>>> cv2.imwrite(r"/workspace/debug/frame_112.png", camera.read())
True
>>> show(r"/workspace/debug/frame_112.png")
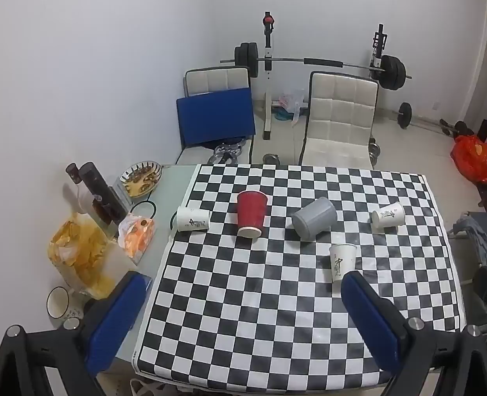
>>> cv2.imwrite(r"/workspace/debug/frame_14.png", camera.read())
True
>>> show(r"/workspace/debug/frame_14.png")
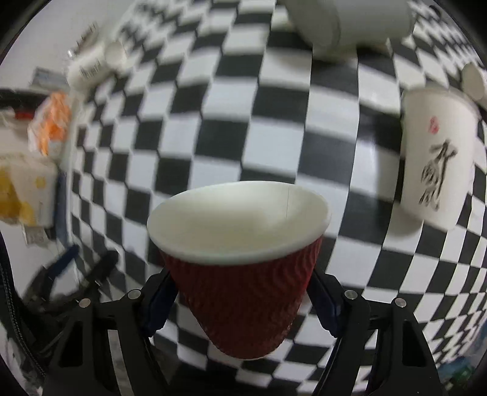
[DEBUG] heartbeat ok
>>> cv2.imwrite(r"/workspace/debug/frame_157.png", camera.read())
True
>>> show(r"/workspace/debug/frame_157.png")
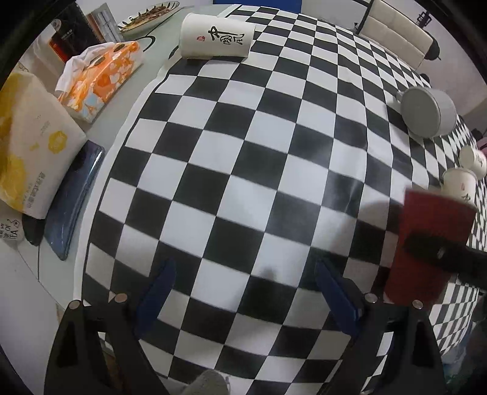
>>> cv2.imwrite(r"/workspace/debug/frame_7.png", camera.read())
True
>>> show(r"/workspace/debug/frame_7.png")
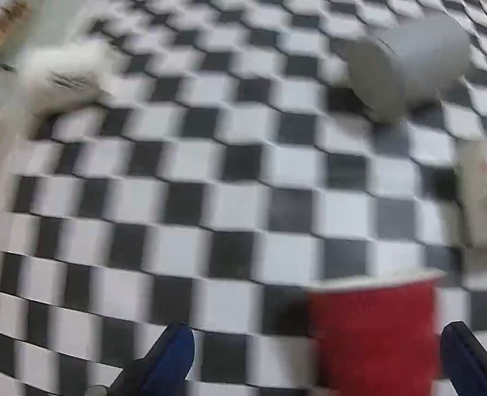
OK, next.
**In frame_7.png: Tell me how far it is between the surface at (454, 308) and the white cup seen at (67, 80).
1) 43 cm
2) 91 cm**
1

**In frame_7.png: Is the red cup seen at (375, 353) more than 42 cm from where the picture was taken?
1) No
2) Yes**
1

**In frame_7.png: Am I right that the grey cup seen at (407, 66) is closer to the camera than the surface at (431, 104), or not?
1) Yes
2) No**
1

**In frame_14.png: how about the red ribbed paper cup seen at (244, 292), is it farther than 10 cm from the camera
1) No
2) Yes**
1

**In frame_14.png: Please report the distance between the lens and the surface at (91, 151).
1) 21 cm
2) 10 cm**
1

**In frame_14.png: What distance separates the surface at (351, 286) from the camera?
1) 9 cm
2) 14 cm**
2

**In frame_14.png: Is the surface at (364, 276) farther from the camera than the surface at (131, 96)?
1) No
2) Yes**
1

